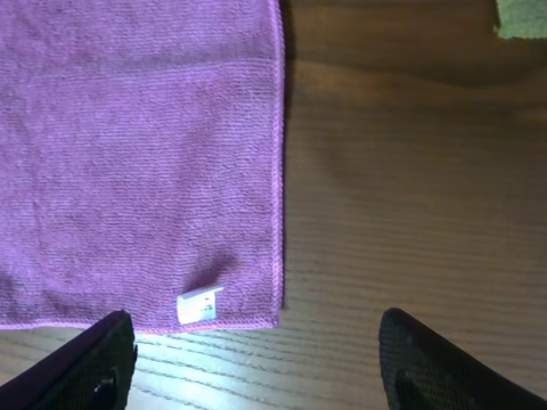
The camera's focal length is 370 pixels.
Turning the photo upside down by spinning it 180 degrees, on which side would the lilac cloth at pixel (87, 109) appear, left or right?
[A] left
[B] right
B
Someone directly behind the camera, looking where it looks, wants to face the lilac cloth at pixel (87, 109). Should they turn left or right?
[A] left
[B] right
A
